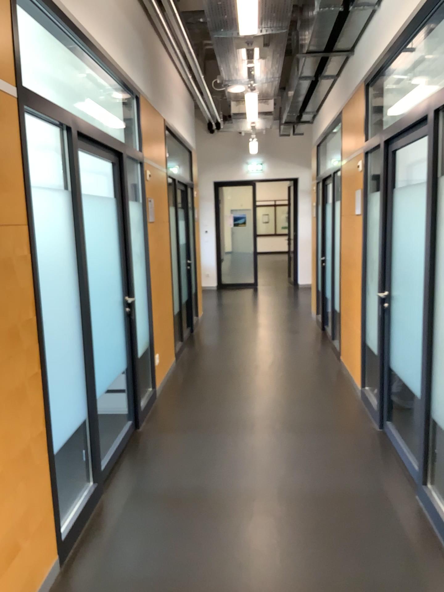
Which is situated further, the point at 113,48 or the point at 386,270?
the point at 386,270

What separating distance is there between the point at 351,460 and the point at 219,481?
2.86 feet

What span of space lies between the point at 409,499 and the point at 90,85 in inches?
161

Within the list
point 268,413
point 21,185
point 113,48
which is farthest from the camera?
point 268,413

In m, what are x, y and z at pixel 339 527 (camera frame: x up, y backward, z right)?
(-1.20, -2.50, 0.60)

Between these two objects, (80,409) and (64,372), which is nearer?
(64,372)

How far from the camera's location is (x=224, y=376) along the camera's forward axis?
16.2 ft

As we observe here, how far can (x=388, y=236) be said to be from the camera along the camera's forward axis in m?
3.65

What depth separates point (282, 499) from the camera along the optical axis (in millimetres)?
2762

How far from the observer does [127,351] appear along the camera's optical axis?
12.2 feet

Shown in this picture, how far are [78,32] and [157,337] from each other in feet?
9.36

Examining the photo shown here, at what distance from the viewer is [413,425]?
3.27 metres

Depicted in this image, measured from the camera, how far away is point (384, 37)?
10.6ft

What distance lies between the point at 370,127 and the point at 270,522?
9.02 ft

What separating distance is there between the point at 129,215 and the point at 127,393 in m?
1.33

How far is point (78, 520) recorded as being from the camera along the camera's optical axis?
2529 mm

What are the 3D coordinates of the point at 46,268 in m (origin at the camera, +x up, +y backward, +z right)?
(0.10, -2.32, -0.82)

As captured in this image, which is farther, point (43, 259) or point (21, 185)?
point (43, 259)

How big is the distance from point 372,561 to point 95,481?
1.53 metres

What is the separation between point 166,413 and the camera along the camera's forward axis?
13.3 feet

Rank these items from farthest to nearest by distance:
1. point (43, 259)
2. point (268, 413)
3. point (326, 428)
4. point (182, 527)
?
1. point (268, 413)
2. point (326, 428)
3. point (182, 527)
4. point (43, 259)

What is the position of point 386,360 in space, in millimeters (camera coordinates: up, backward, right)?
(-537, -3727, 1243)

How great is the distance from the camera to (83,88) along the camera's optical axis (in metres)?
4.39
